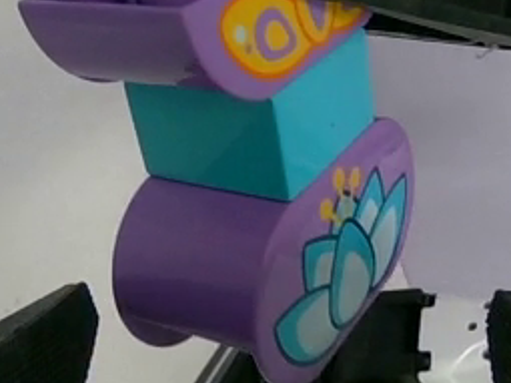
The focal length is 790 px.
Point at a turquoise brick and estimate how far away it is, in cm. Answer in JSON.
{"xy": [215, 141], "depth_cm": 12.5}
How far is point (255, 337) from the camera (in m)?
0.12
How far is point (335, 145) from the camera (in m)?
0.13
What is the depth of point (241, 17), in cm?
10.7
